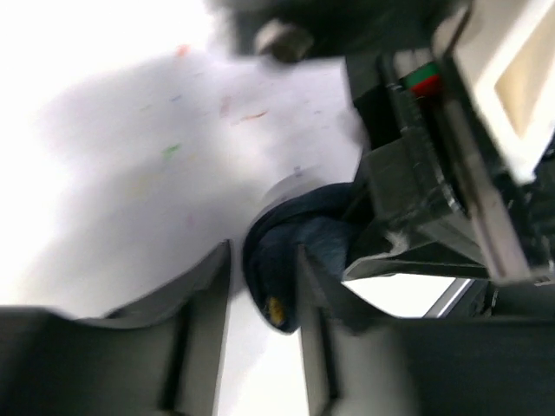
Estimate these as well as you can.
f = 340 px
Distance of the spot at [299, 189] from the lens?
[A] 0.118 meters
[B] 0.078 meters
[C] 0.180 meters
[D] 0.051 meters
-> C
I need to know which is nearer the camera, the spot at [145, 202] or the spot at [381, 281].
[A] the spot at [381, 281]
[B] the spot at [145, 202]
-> B
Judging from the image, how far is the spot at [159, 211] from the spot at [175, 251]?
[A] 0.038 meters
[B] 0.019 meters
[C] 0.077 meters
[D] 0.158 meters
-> B
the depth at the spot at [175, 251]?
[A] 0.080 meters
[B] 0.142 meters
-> B
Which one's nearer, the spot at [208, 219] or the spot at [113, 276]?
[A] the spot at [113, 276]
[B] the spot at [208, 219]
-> A
